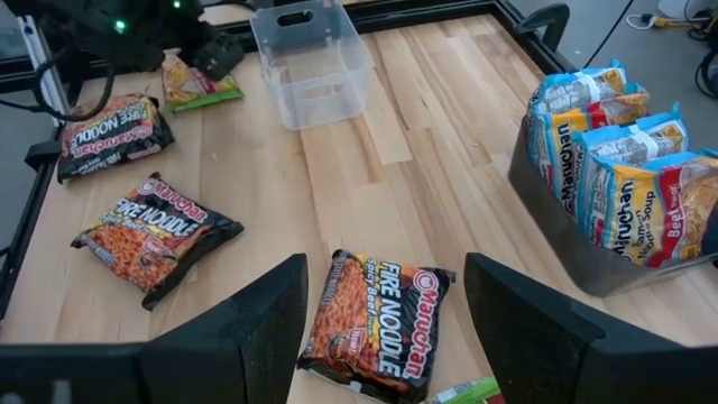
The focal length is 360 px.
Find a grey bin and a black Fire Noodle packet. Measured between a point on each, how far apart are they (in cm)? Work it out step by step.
Grey bin: at (561, 229), depth ≈ 36.7 cm
Black Fire Noodle packet: at (376, 320), depth ≈ 31.7 cm
Gap in the image plane ≈ 20.5 cm
Depth gap = 36.7 - 31.7 = 5.0 cm
Total distance = √(gap in the image plane² + depth gap²) = √(20.5² + 5.0²) = 21.1 cm
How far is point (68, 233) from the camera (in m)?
0.422
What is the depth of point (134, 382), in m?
0.035
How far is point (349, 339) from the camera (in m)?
0.308
